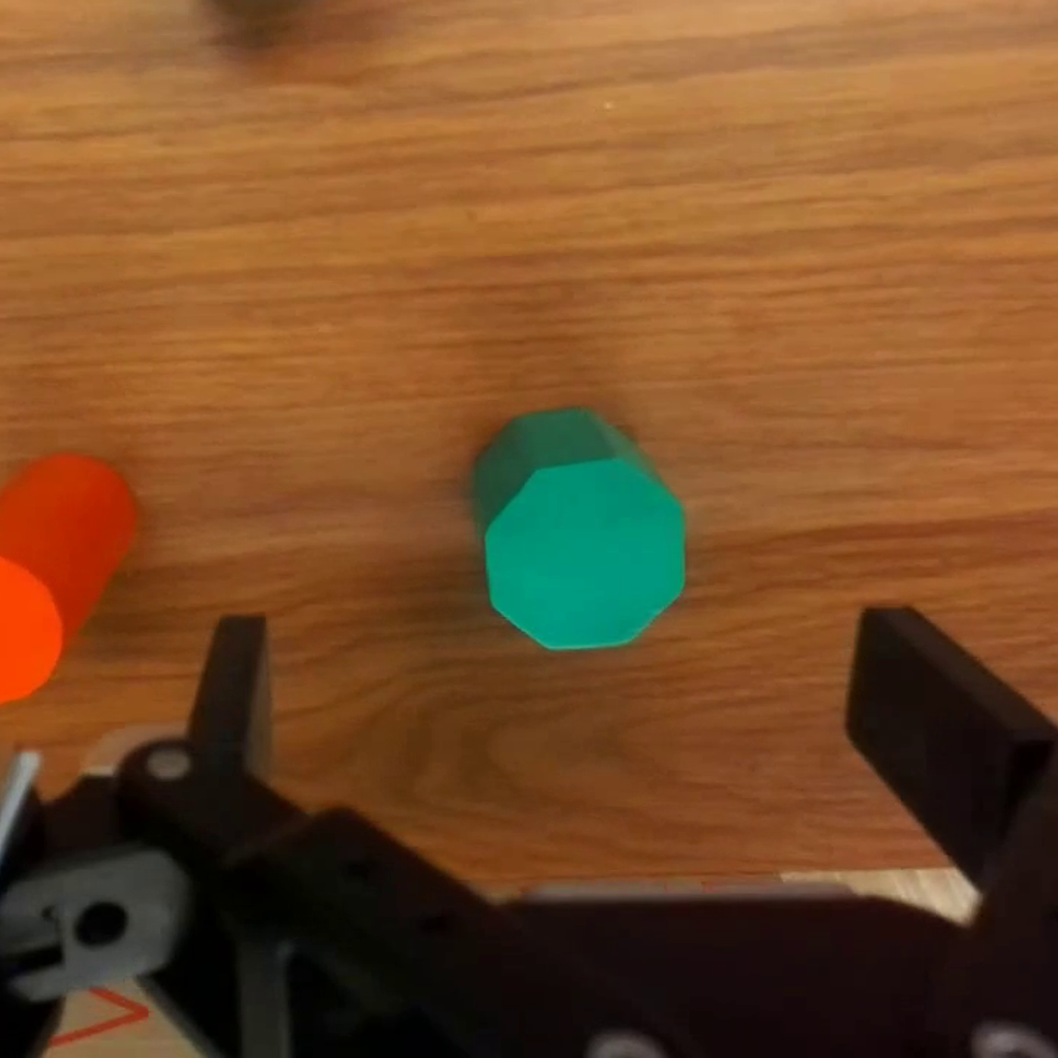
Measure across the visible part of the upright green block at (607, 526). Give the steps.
Real span ~ 3.9 cm
Endpoints: (481, 538), (683, 519)
Apparent span = sqrt((683 - 481)**2 + (538 - 519)**2) = 203 px
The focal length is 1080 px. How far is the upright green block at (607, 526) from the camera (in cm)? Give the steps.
Depth = focal length * real span / apparent span = 1080 * 3.9 / 203 = 20.7 cm
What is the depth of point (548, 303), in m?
0.239
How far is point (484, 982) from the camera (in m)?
0.075
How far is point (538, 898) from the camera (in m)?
0.095
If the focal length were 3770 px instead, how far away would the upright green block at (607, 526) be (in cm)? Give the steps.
Depth = focal length * real span / apparent span = 3770 * 3.9 / 203 = 72.4 cm
